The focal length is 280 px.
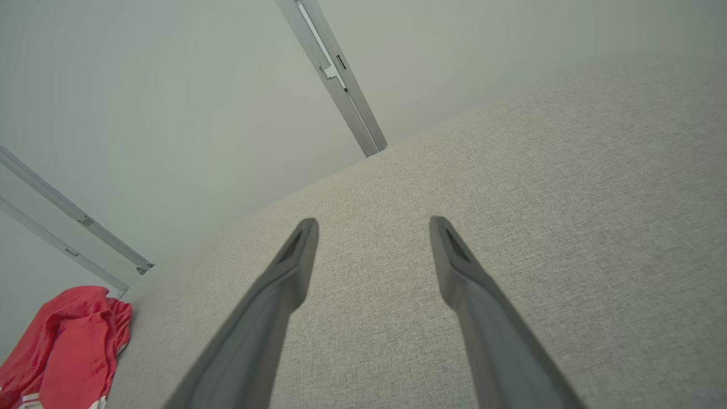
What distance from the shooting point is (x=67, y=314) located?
0.397 m

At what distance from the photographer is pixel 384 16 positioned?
57.1 cm

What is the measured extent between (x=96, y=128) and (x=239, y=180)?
0.376 meters

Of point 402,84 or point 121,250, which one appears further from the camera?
point 121,250

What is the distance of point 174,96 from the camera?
2.162 ft

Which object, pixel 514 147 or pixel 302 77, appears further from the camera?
pixel 302 77

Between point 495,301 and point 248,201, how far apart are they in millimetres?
858

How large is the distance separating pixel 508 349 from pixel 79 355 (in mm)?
546

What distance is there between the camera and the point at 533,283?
0.624ft

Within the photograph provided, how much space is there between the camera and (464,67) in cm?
63.0

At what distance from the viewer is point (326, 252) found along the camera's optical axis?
1.031ft

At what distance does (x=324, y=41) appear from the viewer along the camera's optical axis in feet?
1.966

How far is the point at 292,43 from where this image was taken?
1.966 feet

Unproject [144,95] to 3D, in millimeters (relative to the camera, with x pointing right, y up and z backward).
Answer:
(-522, 259, -656)

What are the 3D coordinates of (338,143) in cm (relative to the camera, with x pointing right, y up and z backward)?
(-6.3, 15.8, -73.9)

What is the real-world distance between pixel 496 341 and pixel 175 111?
830mm

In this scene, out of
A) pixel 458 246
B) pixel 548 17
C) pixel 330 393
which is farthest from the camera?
pixel 548 17

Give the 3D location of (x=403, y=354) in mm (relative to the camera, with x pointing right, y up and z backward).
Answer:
(29, -106, -196)

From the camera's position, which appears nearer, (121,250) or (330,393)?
(330,393)

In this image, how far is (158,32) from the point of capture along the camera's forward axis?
0.577 meters

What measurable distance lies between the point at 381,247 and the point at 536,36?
622 millimetres

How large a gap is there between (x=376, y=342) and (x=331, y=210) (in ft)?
0.657

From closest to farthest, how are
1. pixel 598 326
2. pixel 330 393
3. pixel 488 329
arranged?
pixel 488 329
pixel 598 326
pixel 330 393
